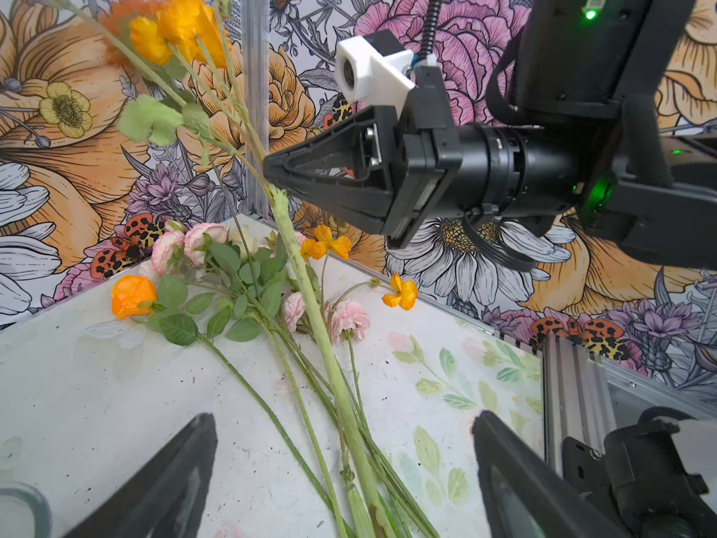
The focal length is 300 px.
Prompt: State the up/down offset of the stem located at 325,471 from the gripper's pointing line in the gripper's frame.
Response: 26.9cm down relative to the gripper axis.

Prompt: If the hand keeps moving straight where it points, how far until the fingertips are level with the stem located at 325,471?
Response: I'd say 14.3cm.

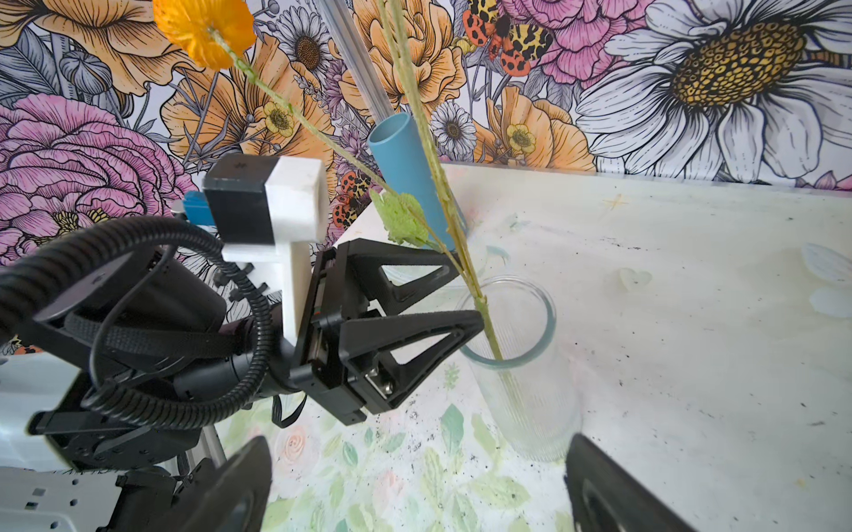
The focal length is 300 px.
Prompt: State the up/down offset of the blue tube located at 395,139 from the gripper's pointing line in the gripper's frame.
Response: 6.4cm up relative to the gripper axis.

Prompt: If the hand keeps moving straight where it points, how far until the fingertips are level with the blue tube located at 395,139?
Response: I'd say 37.2cm.

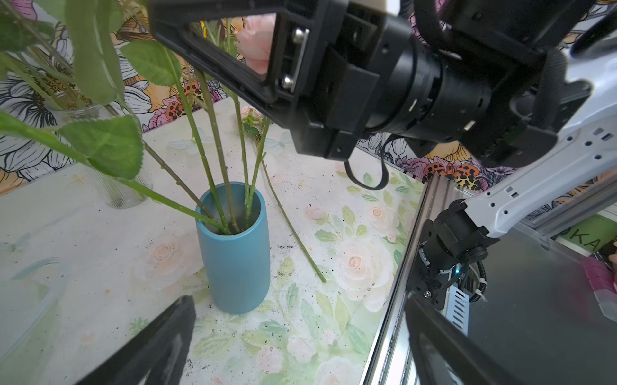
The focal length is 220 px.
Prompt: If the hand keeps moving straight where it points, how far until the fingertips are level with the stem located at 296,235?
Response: I'd say 30.0cm.

